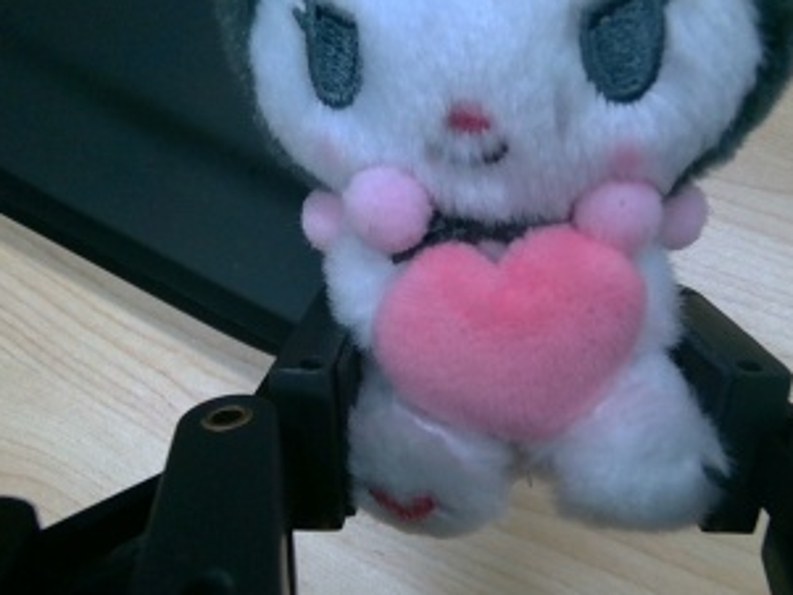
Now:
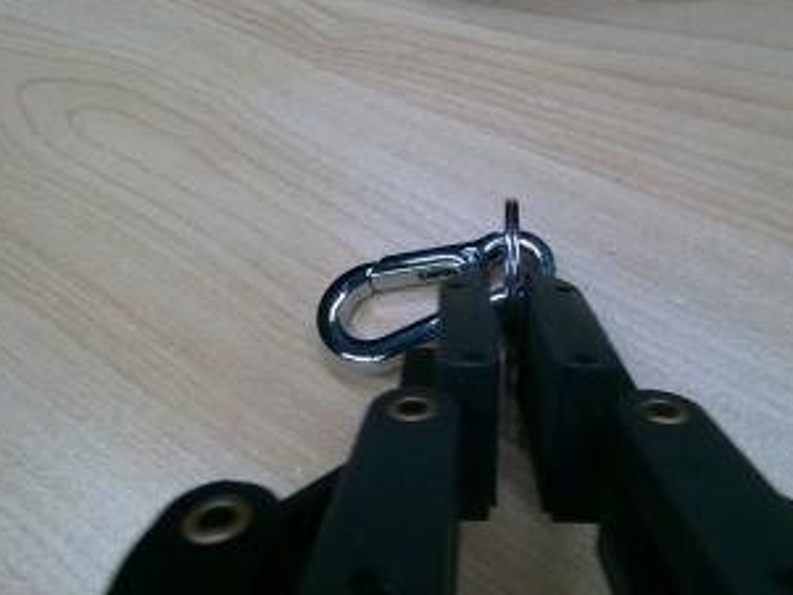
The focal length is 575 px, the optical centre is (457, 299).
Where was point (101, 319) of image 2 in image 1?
out of view
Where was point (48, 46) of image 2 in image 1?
out of view
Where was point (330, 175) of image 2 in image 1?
hidden
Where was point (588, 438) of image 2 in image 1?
on the gripper
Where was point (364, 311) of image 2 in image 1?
out of view
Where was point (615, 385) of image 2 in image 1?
on the gripper
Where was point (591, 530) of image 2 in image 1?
on the gripper
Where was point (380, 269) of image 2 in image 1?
out of view
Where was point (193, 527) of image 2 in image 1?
on the gripper
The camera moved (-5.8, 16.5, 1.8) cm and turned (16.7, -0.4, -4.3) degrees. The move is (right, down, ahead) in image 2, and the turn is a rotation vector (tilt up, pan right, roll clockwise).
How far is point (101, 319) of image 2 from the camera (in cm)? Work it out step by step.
Match in image 1: out of view, so can't triangulate
Depth by eye ≈ 12.3 cm
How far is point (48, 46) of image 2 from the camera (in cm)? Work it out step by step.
Match in image 1: out of view, so can't triangulate
Depth by eye ≈ 16.6 cm
